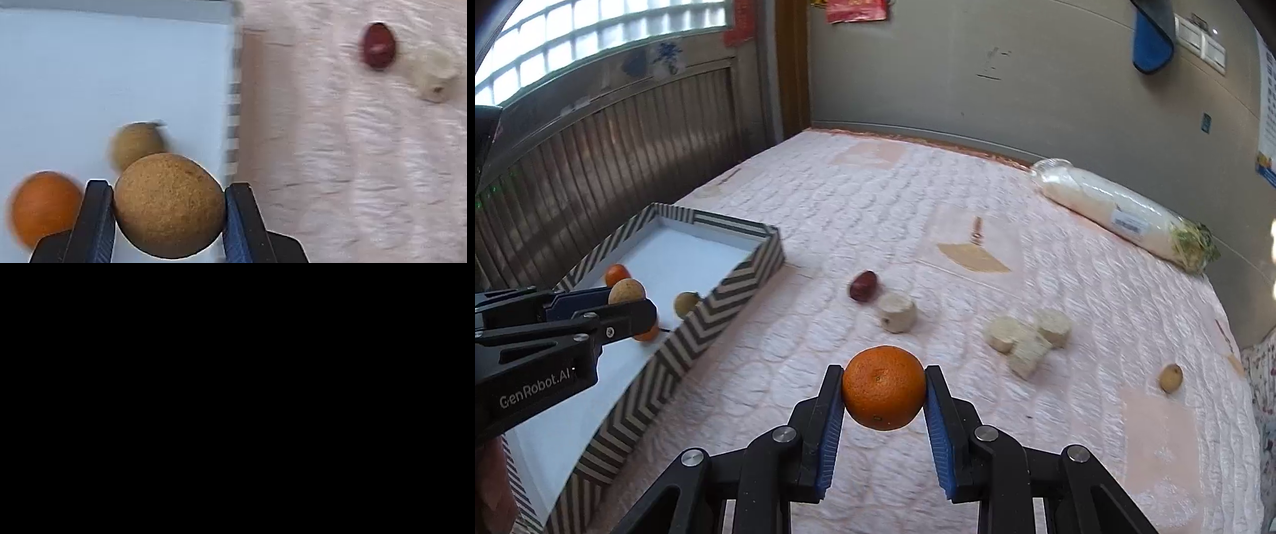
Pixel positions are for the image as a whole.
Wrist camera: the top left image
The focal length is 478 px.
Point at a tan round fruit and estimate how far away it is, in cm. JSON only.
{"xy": [170, 205], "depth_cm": 10.3}
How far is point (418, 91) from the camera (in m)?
0.23
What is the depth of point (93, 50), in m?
0.24
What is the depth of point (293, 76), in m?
0.24
